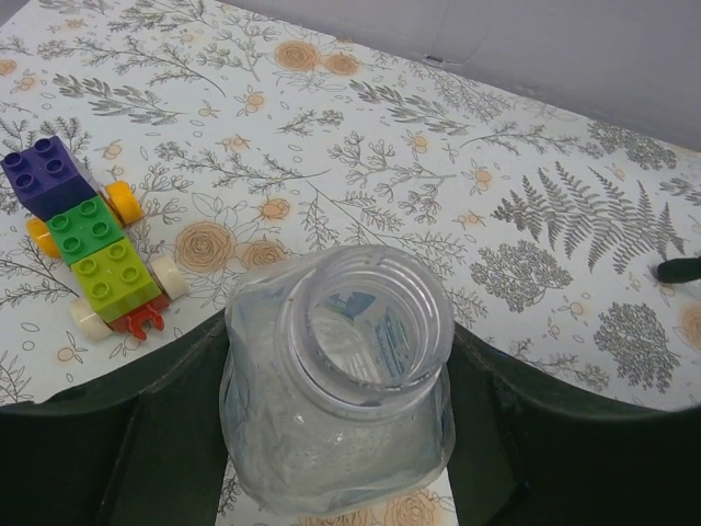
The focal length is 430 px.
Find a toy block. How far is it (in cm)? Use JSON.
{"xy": [115, 279], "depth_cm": 22.3}
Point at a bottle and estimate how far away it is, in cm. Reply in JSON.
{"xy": [334, 399], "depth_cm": 11.1}
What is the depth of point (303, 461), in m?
0.116
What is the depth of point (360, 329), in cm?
12.5
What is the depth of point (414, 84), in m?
0.380
